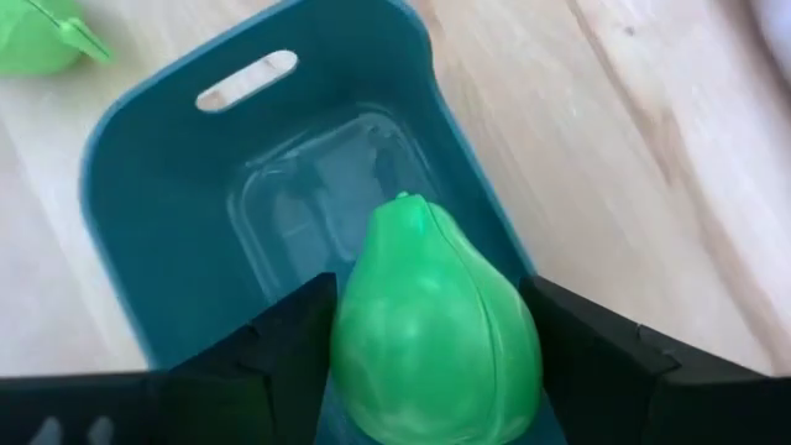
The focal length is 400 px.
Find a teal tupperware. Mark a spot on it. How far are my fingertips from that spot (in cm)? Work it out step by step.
Where the fingertips would meet: pixel (435, 296), depth ≈ 11.0 cm
Teal tupperware: pixel (235, 192), depth ≈ 15.3 cm
Forward = object depth - fingertip depth = 15.3 - 11.0 = 4.3 cm
Right of the fingertips ≈ -7.3 cm
Down from the fingertips ≈ -3.2 cm
Distance = √(forward² + right² + down²) = √(4.3² + (-7.3)² + (-3.2)²) = 9.1 cm
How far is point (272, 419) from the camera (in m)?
0.062
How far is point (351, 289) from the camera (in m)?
0.087
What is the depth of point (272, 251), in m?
0.155
